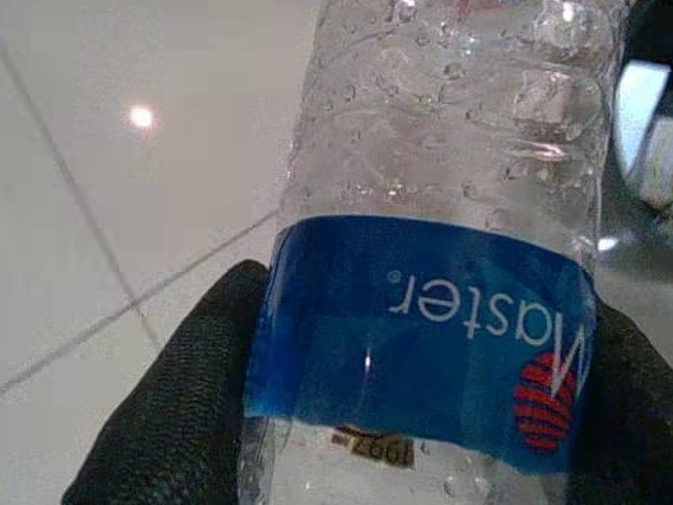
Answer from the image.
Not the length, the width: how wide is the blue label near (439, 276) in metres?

About 0.026m.

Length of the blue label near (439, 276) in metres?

About 0.043m.

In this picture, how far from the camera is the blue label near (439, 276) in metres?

About 0.069m.

